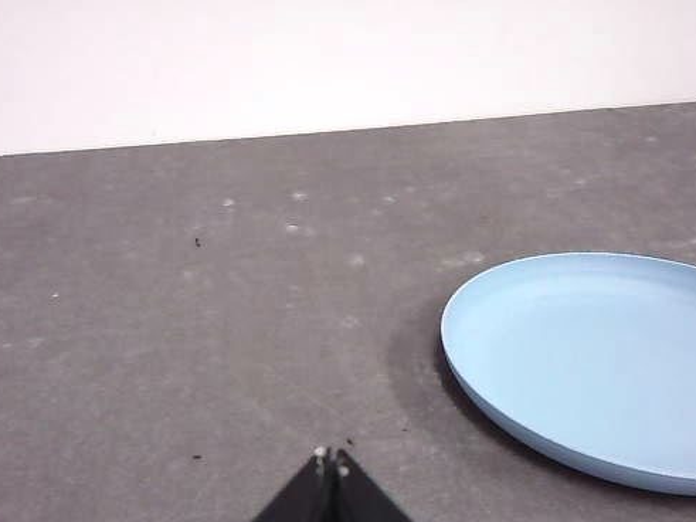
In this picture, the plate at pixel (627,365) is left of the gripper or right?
Right.
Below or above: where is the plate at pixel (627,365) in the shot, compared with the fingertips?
Above.
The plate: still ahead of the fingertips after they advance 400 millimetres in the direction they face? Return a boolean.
False
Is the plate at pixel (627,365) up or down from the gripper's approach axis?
Down.
